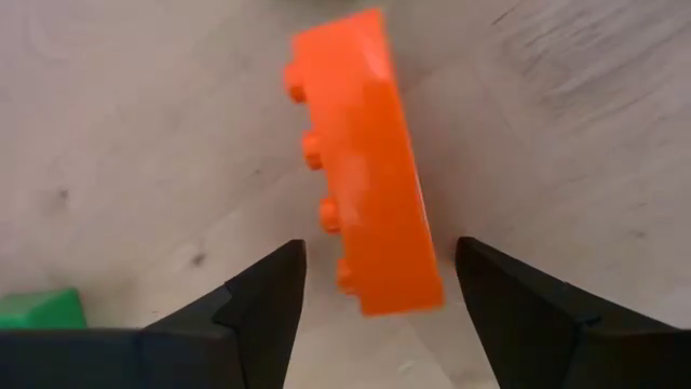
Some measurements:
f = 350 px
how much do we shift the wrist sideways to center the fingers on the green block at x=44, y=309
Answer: Left: 10.7 cm
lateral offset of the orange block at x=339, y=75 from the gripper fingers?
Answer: Left: 1.2 cm
